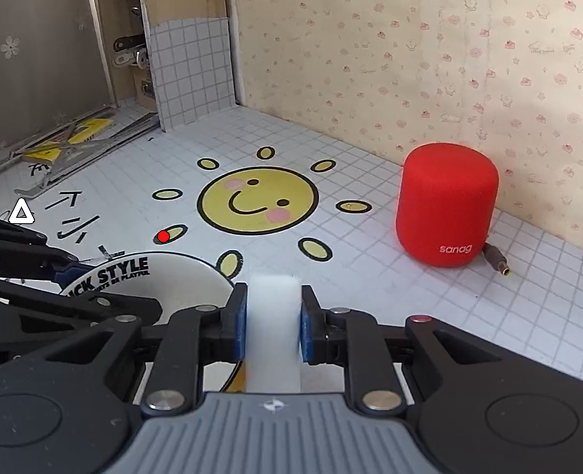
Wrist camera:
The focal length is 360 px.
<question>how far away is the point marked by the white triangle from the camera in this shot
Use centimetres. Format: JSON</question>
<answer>{"result_cm": 36.0}</answer>
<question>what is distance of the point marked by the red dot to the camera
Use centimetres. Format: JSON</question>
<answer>{"result_cm": 32.3}</answer>
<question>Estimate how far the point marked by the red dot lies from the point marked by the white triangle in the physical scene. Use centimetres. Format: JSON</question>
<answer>{"result_cm": 21.6}</answer>
